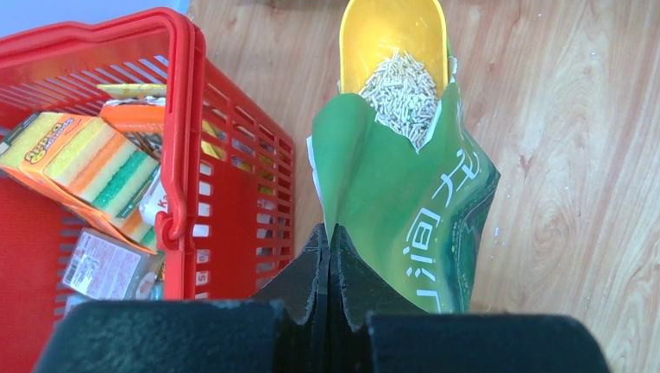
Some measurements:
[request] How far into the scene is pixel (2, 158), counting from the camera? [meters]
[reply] about 0.367 m
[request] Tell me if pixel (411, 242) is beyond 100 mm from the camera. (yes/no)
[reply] yes
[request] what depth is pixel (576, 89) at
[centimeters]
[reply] about 37.2 cm
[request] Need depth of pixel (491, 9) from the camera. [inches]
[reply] about 16.1 in
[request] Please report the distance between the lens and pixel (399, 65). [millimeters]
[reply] about 212 mm
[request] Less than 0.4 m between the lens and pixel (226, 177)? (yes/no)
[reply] yes
